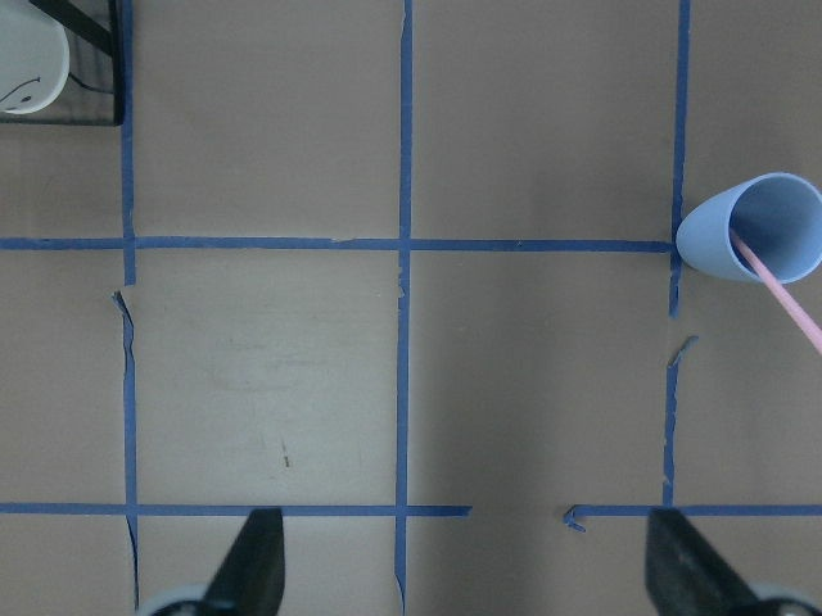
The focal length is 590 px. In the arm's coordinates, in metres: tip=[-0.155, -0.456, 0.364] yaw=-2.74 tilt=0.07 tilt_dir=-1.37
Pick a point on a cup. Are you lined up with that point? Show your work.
Cup: at (772, 211)
Going straight down, the gripper lands at: (423, 358)
Offset right in the image ≈ 0.272 m
Offset up in the image ≈ 0.119 m
Image right, in the arm's axes = (cos(yaw), sin(yaw)) = (cos(-2.74), sin(-2.74)) = (-0.920, -0.391)
Image up, in the arm's axes = (-sin(yaw), cos(yaw)) = (0.391, -0.920)
Move = offset right * image right + offset up * image up = 0.272 * (-0.920, -0.391) + 0.119 * (0.391, -0.920) = (-0.204, -0.216) m
New position = tip + move = (-0.155, -0.456) + (-0.204, -0.216) = (-0.359, -0.672) m
Length of the move = sqrt((-0.204)^2 + (-0.216)^2) = 0.297 m
Lined up (within 0.02 m)? 0.297 >= 0.02, so no
